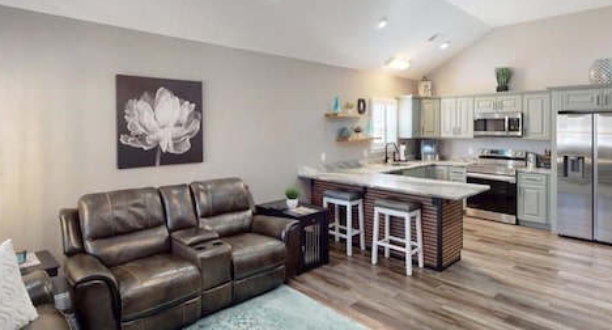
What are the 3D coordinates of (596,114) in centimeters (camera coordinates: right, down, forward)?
(370, -64, 544)

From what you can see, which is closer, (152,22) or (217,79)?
(152,22)

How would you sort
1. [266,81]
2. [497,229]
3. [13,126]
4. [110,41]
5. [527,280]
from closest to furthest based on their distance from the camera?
[13,126]
[110,41]
[527,280]
[266,81]
[497,229]

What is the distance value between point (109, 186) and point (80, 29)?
1.44 metres

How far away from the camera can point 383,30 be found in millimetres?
5486

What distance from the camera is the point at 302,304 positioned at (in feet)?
11.3

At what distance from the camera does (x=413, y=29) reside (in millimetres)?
5833

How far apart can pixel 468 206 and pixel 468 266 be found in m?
2.58

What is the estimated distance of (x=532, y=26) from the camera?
6749 mm

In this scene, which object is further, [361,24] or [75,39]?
[361,24]

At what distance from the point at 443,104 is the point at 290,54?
3.54 metres

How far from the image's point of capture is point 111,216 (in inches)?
122

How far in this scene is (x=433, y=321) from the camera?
325cm

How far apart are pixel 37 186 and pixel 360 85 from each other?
4829mm

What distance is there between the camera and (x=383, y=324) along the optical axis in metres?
3.18

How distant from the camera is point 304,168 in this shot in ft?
17.9

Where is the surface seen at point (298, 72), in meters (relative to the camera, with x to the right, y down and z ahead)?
(-0.12, -1.26, 5.35)

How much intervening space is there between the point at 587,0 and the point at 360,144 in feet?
11.9

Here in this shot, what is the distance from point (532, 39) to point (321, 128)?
3.87 metres

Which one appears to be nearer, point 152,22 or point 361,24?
point 152,22

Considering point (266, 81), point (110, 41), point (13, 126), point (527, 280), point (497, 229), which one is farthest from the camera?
point (497, 229)

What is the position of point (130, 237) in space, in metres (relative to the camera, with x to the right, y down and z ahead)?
(-1.51, 0.62, 3.17)

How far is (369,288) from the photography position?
3845 millimetres
